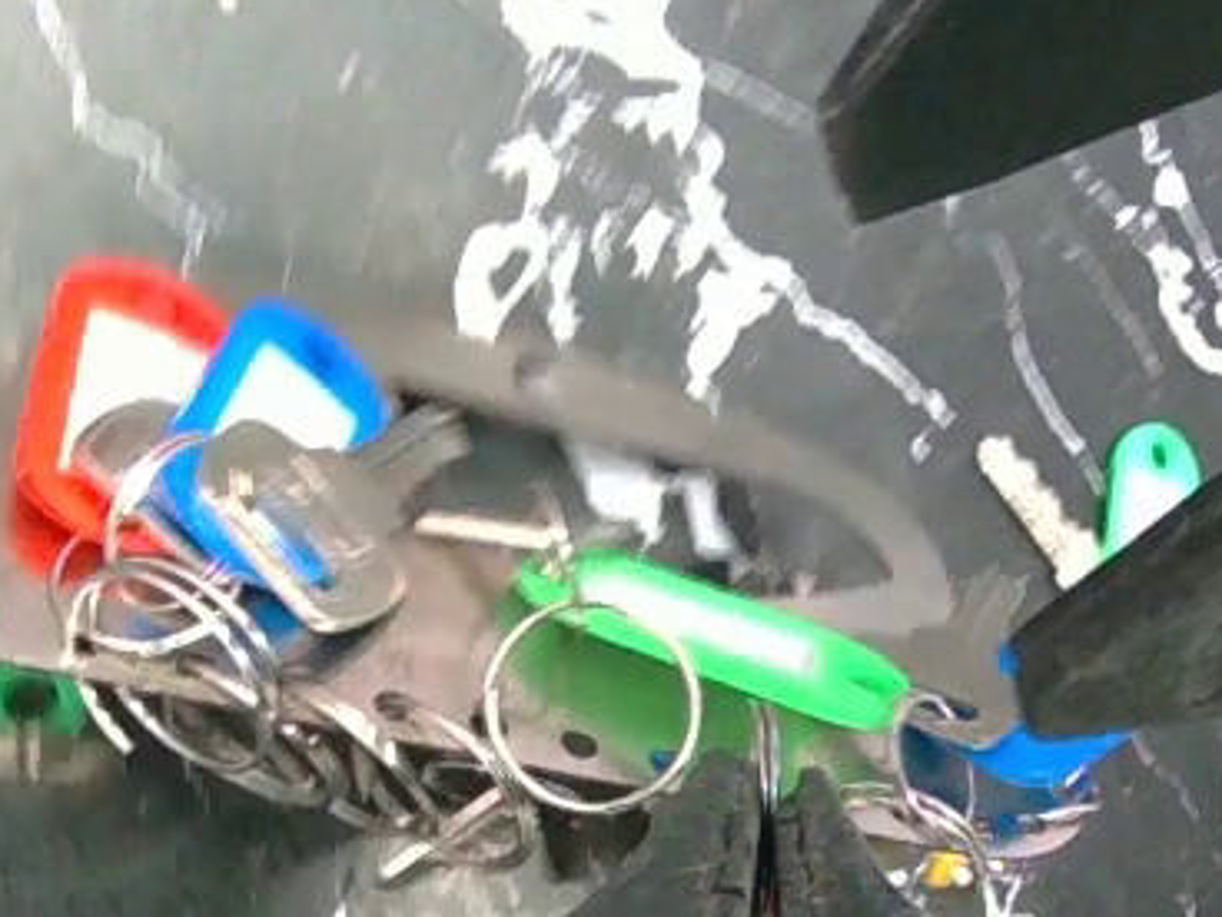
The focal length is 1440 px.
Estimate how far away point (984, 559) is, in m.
0.259
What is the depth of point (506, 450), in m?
0.210
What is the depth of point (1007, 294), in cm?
26.7
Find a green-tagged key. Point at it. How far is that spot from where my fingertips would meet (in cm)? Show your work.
Where the fingertips would meet: pixel (764, 787), depth: about 14.9 cm
Green-tagged key: pixel (798, 666), depth: about 16.1 cm
Ahead = object depth - fingertip depth = 16.1 - 14.9 = 1.2 cm
Right of the fingertips: about 0.4 cm
Down from the fingertips: about -1.2 cm
Straight-line distance = sqrt(ahead^2 + right^2 + down^2) = sqrt(1.2^2 + 0.4^2 + (-1.2)^2) = 1.7 cm
